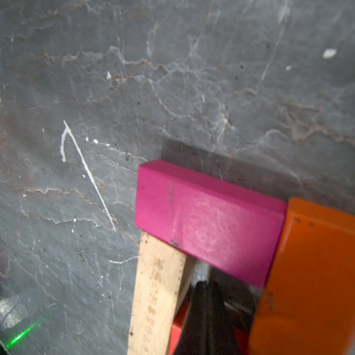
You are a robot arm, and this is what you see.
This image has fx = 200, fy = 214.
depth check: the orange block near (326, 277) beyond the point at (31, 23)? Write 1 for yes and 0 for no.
0

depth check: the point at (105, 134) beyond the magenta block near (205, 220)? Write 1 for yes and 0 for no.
1

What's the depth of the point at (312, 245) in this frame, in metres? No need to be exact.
0.05 m

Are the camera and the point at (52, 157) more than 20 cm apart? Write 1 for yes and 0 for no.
0

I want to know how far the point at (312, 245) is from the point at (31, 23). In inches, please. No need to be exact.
7 in

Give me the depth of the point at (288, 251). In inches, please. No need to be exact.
2 in

